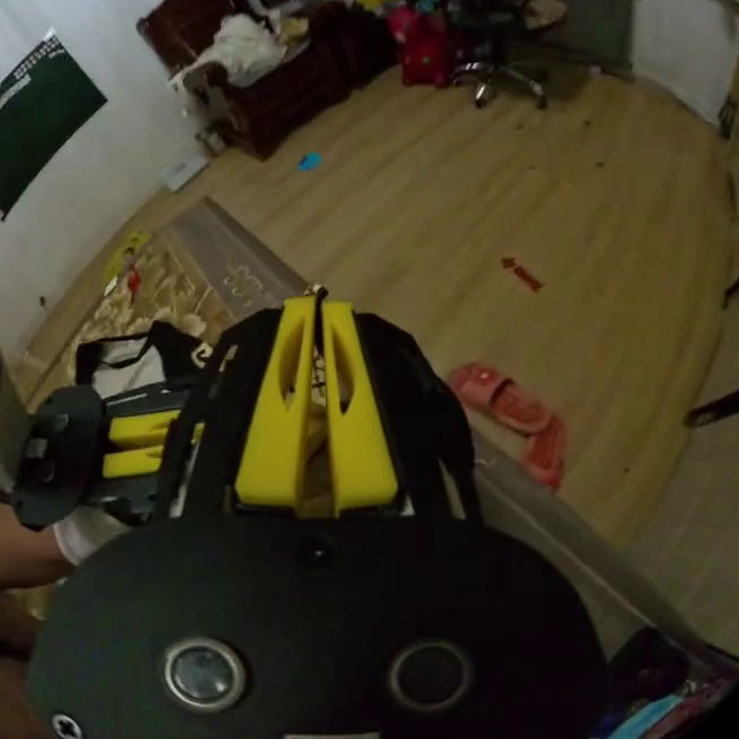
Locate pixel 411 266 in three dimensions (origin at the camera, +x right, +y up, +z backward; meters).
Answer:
(0.155, 0.357, -1.067)

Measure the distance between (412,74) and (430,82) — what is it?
123 mm

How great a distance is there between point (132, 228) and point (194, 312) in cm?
198.0

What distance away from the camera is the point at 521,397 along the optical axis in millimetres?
823

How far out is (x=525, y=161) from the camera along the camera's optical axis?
3.591 ft

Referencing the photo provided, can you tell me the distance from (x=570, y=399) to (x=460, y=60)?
1.782 m

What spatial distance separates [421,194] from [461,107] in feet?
2.437

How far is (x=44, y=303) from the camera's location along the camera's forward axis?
167.7 centimetres

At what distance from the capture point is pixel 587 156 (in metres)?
1.029

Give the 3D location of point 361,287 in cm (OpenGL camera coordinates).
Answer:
(-2.6, 28.7, -108.8)

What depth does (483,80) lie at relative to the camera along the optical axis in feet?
3.971

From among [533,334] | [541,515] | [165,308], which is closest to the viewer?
[541,515]

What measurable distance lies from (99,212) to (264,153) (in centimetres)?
143.3

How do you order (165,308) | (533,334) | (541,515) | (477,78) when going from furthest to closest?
(477,78) → (533,334) → (165,308) → (541,515)

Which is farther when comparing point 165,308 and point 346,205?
point 346,205

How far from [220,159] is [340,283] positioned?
5.147 feet

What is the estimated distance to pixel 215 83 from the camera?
3.287 ft

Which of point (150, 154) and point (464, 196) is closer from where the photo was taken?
point (464, 196)

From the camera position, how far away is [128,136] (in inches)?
53.92

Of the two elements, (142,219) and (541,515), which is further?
(142,219)

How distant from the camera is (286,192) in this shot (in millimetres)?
1364

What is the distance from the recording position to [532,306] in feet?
3.039

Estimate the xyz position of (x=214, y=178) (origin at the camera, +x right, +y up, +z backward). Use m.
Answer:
(-0.989, 1.212, -1.613)
